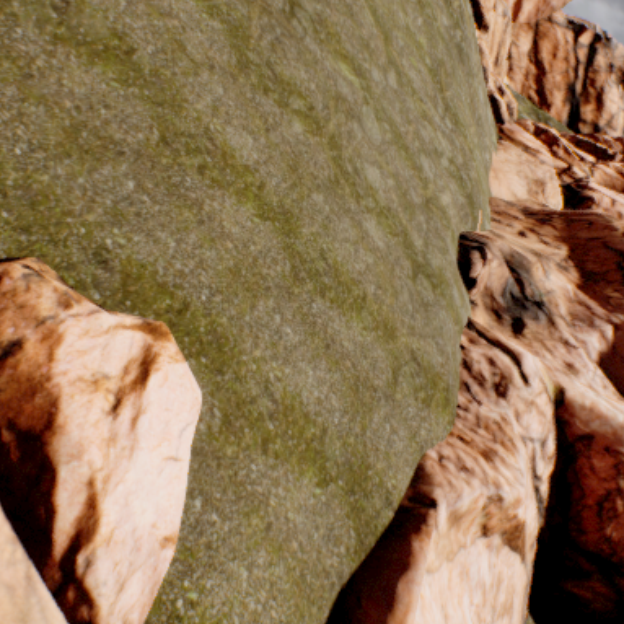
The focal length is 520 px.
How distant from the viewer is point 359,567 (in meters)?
8.36

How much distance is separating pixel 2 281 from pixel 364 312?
6293 millimetres

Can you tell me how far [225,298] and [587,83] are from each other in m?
59.7

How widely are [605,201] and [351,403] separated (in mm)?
29617

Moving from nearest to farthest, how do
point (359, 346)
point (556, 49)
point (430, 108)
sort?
point (359, 346)
point (430, 108)
point (556, 49)

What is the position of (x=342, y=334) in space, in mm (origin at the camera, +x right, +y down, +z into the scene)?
(586, 381, 9647)

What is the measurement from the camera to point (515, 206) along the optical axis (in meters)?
23.8

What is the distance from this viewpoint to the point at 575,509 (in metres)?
14.2

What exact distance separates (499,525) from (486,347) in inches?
187

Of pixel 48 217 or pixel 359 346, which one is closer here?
pixel 48 217

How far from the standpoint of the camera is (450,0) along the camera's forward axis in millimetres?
22144

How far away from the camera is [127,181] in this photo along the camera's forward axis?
747 centimetres

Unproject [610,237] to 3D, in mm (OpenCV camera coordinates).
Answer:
(12111, -3068, 20328)

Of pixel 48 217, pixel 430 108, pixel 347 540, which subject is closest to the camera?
pixel 48 217

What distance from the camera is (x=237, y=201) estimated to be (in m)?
8.77

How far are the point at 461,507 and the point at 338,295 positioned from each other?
14.7 ft

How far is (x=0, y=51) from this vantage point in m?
6.90

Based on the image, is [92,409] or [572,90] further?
[572,90]

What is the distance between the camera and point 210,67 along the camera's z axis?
941cm

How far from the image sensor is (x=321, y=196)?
10574 millimetres

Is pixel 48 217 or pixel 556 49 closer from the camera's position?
pixel 48 217

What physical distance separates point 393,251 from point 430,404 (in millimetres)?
3543

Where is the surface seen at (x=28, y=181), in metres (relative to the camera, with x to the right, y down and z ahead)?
(-3.55, -1.66, 6.60)
